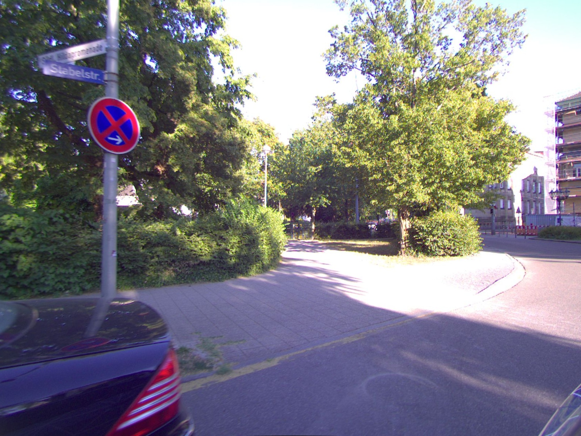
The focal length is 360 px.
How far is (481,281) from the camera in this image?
8.60m

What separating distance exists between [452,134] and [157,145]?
10817 mm

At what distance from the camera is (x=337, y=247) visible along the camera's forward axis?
734 inches

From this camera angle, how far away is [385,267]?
11.5m

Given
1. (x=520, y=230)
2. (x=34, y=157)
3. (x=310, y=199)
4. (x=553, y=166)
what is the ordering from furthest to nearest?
(x=553, y=166) > (x=520, y=230) > (x=310, y=199) > (x=34, y=157)

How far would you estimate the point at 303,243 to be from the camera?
21717mm

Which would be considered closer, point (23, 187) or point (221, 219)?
point (221, 219)

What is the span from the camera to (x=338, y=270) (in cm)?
1070

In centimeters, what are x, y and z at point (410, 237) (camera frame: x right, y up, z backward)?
(475, -75, -1417)

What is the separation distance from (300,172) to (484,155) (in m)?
12.9

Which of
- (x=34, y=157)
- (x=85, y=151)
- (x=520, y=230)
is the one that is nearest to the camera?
(x=34, y=157)

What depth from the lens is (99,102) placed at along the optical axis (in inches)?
151

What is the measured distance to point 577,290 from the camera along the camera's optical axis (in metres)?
7.60

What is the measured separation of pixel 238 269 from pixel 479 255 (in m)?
9.79

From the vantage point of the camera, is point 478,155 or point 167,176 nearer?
point 167,176

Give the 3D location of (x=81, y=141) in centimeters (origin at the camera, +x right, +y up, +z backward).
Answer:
(-626, 222, -1086)

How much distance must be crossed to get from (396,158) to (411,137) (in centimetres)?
234

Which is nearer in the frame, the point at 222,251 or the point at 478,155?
the point at 222,251

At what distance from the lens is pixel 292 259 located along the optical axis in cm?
1348

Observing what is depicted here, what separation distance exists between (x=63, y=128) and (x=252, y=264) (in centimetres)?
1302

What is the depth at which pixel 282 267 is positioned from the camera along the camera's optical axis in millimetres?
11056

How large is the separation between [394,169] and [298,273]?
5053mm

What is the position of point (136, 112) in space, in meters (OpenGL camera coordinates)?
(-1.79, 1.18, -4.19)
